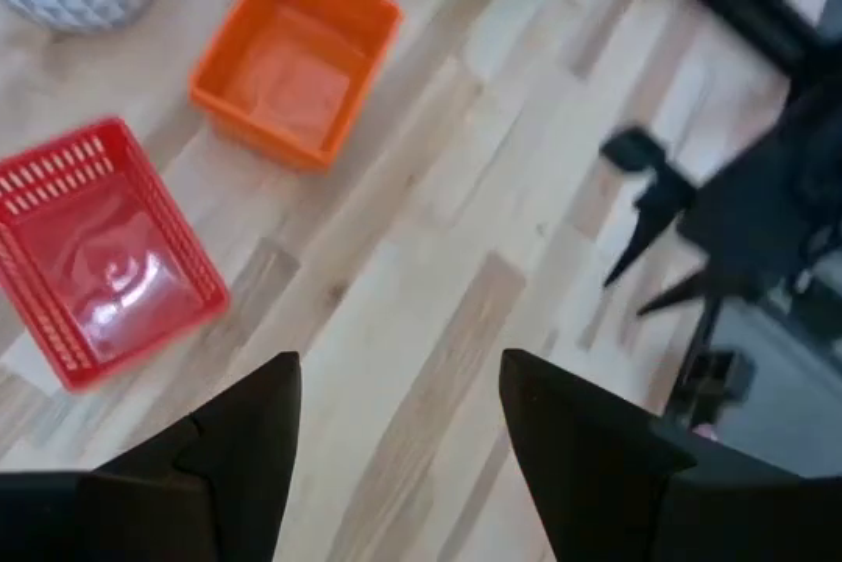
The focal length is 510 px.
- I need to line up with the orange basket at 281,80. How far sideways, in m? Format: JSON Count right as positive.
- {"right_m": -0.075}
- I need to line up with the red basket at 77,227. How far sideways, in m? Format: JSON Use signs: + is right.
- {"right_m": -0.216}
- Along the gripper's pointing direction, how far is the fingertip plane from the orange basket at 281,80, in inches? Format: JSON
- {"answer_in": 14.8}
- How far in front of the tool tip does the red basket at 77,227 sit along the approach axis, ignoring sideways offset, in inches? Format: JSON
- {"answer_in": 10.6}
